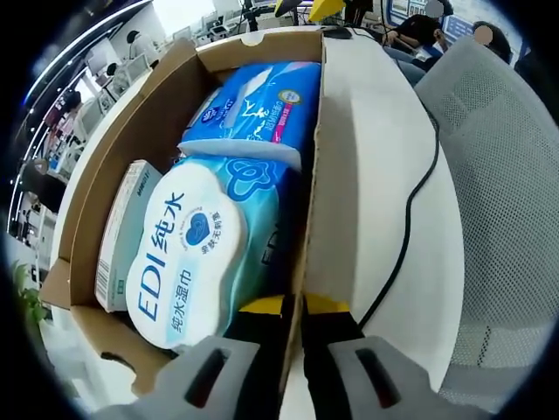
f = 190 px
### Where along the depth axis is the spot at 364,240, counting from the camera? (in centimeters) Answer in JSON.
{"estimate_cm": 12.7}

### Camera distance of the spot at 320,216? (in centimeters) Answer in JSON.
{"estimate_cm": 13.8}

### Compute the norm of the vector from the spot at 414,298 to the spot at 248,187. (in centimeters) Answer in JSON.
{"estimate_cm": 14.0}

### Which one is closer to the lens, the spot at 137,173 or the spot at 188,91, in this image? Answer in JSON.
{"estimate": "spot at 137,173"}

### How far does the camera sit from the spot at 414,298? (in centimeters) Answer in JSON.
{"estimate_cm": 10.5}

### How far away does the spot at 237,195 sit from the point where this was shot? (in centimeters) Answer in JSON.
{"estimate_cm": 9.3}

